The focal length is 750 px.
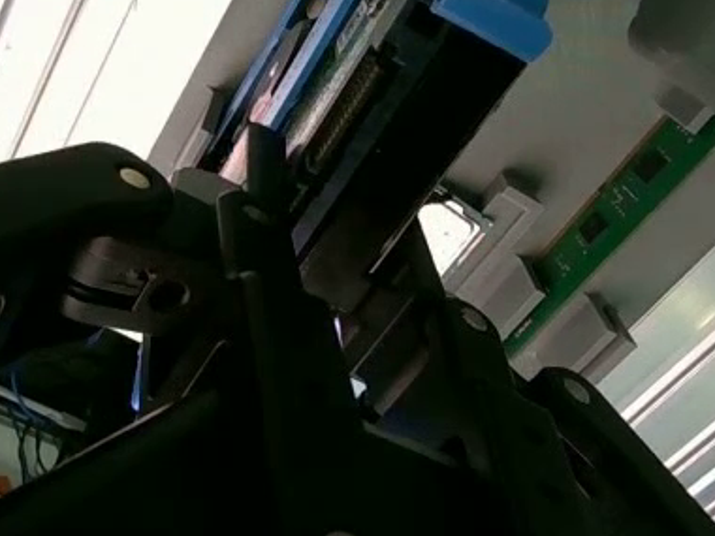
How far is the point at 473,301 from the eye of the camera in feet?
1.029

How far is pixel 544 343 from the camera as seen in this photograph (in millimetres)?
329

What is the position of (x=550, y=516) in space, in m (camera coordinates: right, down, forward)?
(0.021, 0.027, 0.084)

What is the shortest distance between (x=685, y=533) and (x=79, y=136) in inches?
9.69

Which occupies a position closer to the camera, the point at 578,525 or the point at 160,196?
the point at 578,525

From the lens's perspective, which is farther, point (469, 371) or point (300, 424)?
point (469, 371)

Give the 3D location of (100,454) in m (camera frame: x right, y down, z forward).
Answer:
(-0.026, 0.019, 0.072)

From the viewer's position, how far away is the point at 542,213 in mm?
300

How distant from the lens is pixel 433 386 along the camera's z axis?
0.375ft

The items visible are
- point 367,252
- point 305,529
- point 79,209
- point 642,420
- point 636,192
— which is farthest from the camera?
point 642,420

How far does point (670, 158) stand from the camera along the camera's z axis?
27.2 centimetres

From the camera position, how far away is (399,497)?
8.0cm

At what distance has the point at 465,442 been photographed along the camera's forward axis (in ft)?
0.322

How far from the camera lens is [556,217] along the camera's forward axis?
0.301 meters

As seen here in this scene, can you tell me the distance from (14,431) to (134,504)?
134.7 cm

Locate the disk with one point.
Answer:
(416, 53)

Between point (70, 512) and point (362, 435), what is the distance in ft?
0.106
